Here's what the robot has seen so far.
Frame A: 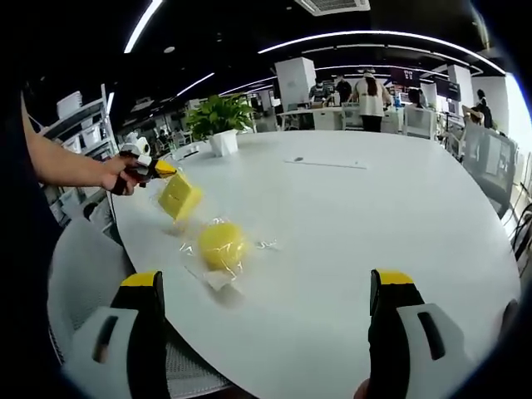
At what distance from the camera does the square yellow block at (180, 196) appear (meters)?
0.328 metres

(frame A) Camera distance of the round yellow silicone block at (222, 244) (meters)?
0.248 metres

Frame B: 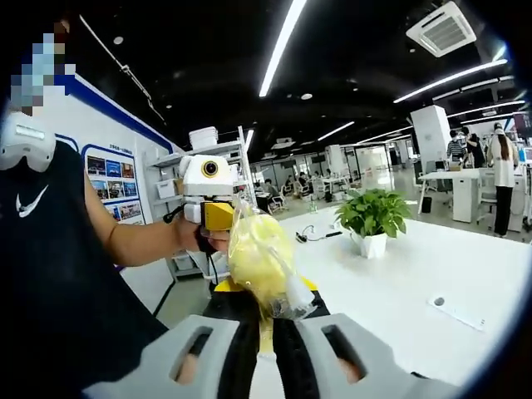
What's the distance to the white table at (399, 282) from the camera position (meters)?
0.444 metres

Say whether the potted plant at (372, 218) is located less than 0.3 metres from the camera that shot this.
no

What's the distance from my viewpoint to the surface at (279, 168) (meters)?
5.808 metres

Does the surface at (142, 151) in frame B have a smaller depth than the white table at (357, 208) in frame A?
no

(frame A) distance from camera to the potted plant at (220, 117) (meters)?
0.767 metres

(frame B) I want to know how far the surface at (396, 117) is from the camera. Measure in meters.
4.127 metres

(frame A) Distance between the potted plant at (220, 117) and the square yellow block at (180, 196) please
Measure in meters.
0.585 metres

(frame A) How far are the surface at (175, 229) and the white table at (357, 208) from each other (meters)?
0.415 metres

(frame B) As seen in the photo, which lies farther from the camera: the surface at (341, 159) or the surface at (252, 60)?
the surface at (341, 159)

